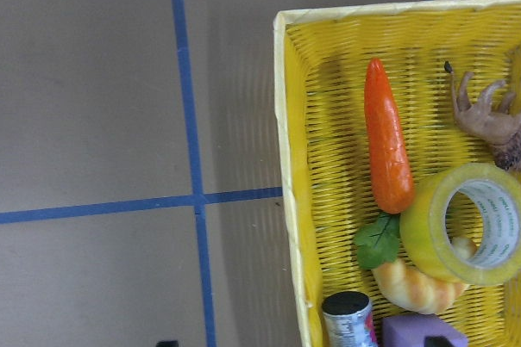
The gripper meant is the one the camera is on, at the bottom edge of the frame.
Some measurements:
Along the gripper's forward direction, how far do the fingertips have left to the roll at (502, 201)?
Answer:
22.1cm more.
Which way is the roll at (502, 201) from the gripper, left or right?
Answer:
Right, that's it.
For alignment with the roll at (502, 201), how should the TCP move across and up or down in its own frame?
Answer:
Move the gripper 20.6cm right and 3.4cm up.
